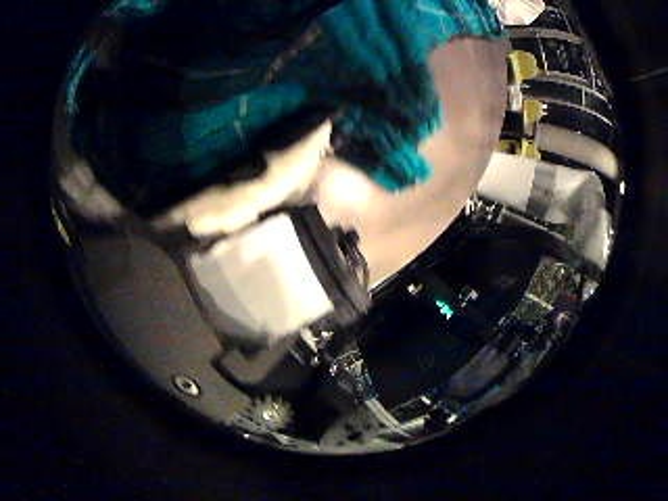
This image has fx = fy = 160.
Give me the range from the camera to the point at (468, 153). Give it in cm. 11.5 cm
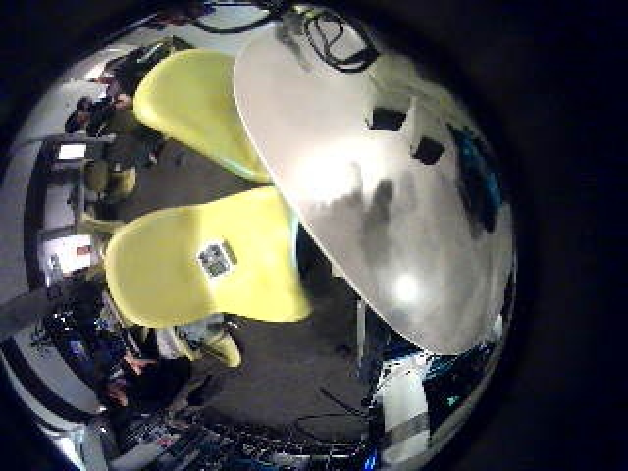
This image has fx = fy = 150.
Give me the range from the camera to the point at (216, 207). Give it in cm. 55.4 cm
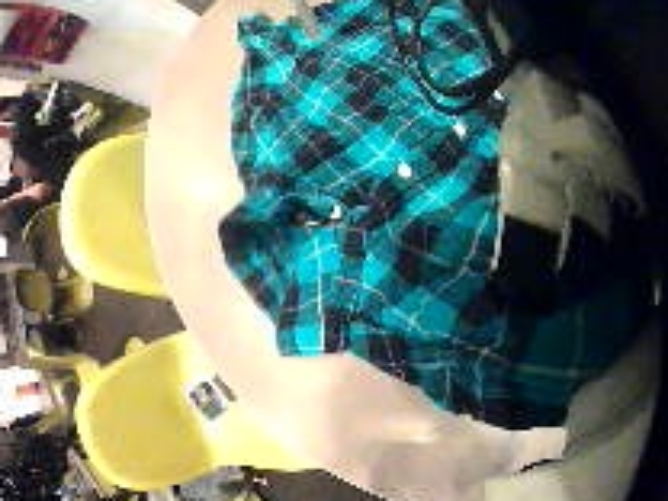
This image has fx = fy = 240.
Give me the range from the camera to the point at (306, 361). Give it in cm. 22.6 cm
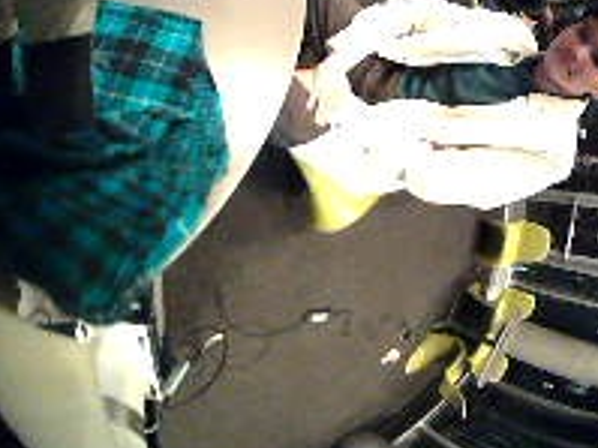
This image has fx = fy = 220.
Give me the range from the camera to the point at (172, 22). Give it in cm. 17.5 cm
